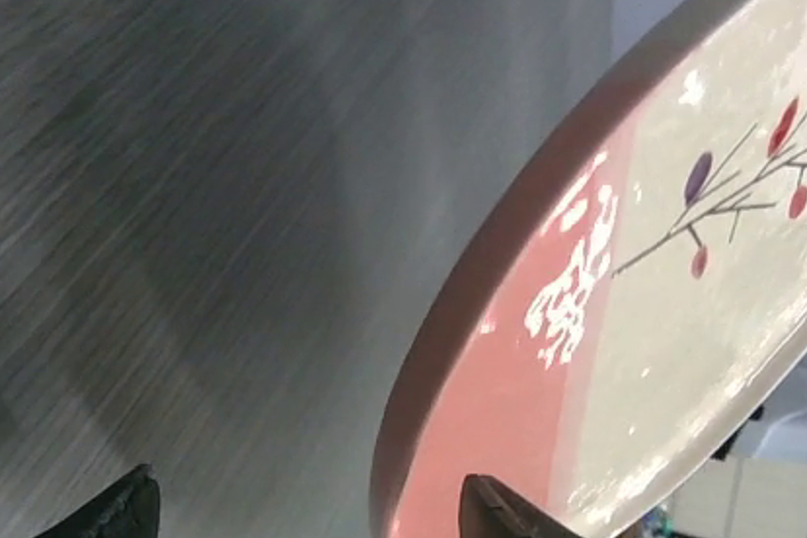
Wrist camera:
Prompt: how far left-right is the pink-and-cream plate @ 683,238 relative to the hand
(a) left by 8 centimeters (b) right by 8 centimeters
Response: b

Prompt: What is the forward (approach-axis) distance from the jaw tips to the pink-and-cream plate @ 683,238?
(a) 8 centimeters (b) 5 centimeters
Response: b

